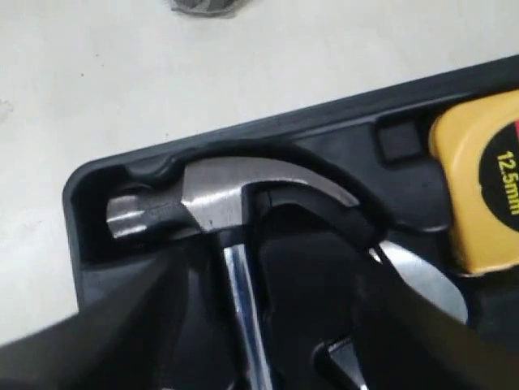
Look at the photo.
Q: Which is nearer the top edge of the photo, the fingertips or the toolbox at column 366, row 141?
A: the toolbox at column 366, row 141
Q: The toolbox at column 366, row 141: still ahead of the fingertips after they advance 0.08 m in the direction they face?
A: nope
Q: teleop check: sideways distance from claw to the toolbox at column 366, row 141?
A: 3.8 cm right
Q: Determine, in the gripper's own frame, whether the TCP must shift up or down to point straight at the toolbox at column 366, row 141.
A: up
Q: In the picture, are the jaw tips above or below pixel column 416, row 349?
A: above
